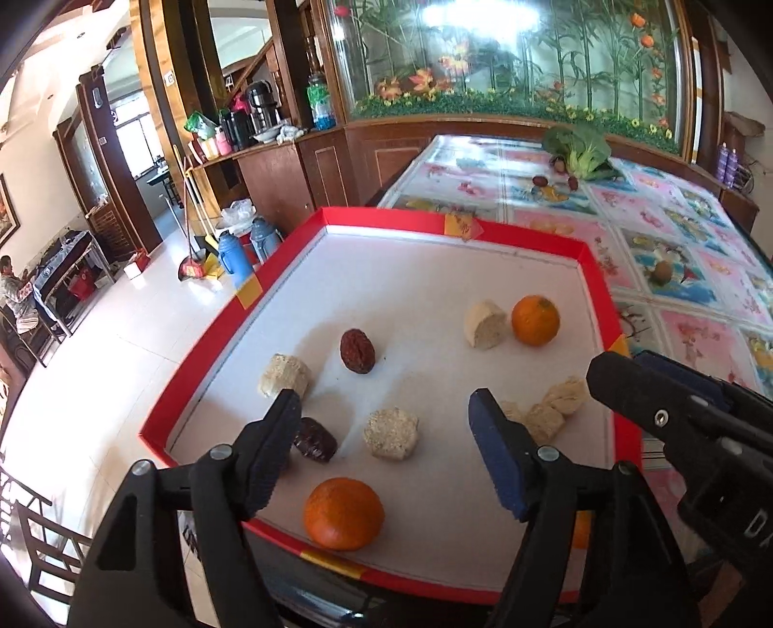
At what distance from the camera does the pale round cake @ (x=390, y=434) appear, in cm? Say it as you would aloud. Answer: fourteen centimetres
At what distance from the camera does the dark date @ (x=315, y=438) appear, in cm? Say it as you would aloud. Answer: thirteen centimetres
Before I do anything, I need to know how wide the pale round cake @ (x=390, y=434) is. Report lengths in cm. Say it as you would aloud. Answer: three centimetres
Is it the orange @ (x=343, y=513) or the red-rimmed tray @ (x=208, y=338) that's farther from the camera? Answer: the red-rimmed tray
